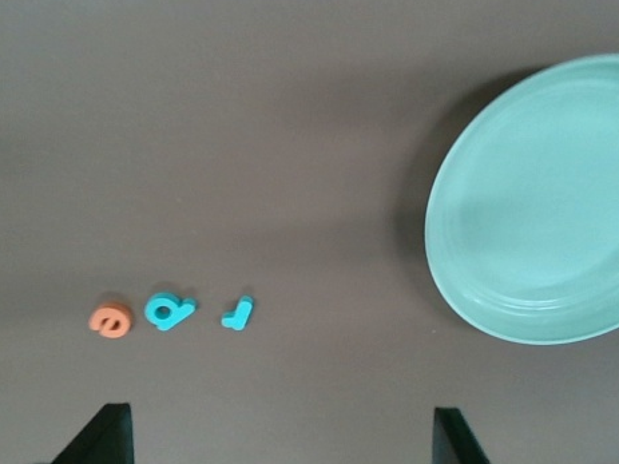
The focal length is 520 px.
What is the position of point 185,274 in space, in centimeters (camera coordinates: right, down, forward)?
(-8.6, 3.0, 36.1)

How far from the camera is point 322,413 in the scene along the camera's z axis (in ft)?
1.376

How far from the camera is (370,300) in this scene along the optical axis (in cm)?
37.5

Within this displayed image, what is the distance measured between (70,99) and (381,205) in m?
0.203

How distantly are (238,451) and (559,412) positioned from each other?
271mm

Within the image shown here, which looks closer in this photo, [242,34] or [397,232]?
[242,34]

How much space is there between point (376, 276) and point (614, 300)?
17.3 centimetres

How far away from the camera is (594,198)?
34.3 cm

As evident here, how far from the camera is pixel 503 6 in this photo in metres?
0.294

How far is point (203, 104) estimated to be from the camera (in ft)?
1.027

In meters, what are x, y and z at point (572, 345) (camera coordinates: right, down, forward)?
(0.207, 0.089, 0.399)

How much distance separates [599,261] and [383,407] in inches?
7.83

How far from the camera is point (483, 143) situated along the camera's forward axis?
1.057ft

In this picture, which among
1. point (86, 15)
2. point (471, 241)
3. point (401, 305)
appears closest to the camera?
point (86, 15)

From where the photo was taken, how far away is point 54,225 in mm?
343

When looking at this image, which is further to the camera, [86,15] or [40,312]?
[40,312]

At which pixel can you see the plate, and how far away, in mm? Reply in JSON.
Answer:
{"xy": [579, 195], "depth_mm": 342}

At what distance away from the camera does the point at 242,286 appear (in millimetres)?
367
